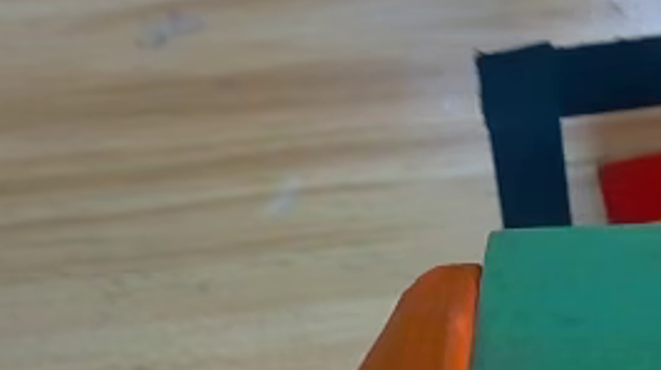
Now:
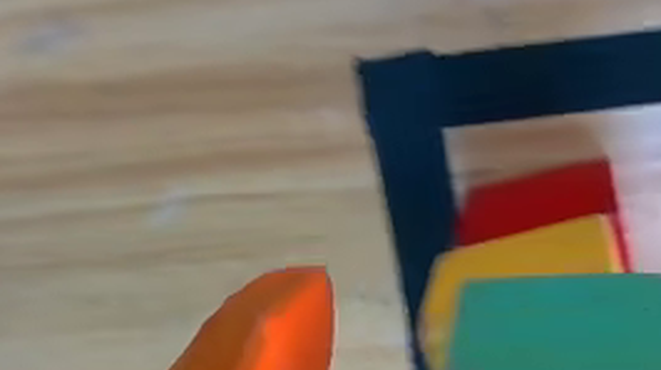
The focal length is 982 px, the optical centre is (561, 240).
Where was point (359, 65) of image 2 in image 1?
[478, 58]
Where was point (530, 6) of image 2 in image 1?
[649, 0]
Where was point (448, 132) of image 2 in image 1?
[565, 122]
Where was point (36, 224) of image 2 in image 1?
[148, 215]
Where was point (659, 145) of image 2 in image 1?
out of view
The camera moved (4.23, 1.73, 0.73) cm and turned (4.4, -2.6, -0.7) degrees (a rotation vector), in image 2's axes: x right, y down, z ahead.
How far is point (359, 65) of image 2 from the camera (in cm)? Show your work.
Same point in image 1: (478, 58)
Lens distortion: small
Corrected for the turn = (478, 58) rotated by (-4.4, 2.6, 0.7) degrees = (525, 135)
Disparity in x = 525 - 359 = 166 px
Pixels from centre = 525 - 561 = -36 px
Depth = (focal length * move right - pixels from centre * move ahead) / disparity = (982 * 4.23 - (-36) * 0.73) / 166 = (4153.86 - (-26.28)) / 166 = 4180.14 / 166 = 25.2 cm
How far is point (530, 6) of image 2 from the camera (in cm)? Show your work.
Same point in image 1: (649, 0)
Lens distortion: small
Corrected for the turn = (649, 0) rotated by (-4.4, 2.6, 0.7) degrees = (695, 79)
Disparity in x = 695 - 530 = 165 px
Pixels from centre = 695 - 561 = 134 px
Depth = (focal length * move right - pixels from centre * move ahead) / disparity = (982 * 4.23 - 134 * 0.73) / 165 = (4153.86 - 97.82) / 165 = 4056.04 / 165 = 24.6 cm
